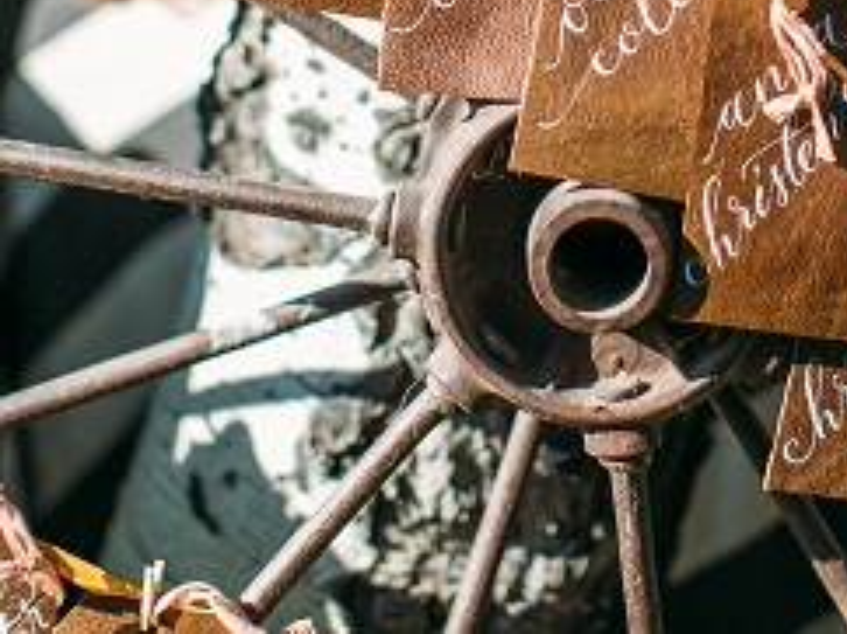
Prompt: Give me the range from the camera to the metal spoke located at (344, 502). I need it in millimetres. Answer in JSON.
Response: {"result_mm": 1145}

